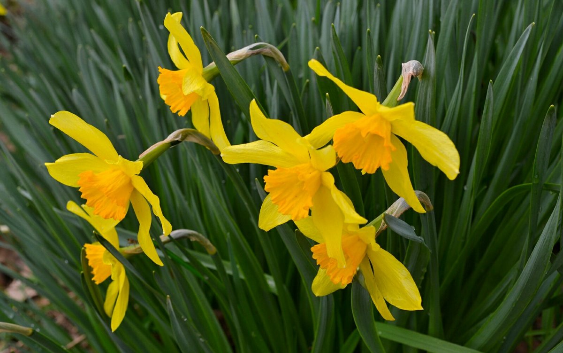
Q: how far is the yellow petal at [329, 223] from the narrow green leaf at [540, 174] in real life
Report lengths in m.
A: Approx. 0.125 m.
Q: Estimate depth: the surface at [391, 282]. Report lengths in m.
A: Approx. 0.363 m.
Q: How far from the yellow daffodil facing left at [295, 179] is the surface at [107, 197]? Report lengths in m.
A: Approx. 0.110 m.
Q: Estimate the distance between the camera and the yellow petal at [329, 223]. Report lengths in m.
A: Approx. 0.343 m.
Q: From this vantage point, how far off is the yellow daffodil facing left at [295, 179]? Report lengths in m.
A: Approx. 0.349 m.
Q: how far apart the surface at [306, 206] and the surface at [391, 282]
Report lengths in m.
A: Approx. 0.064 m.
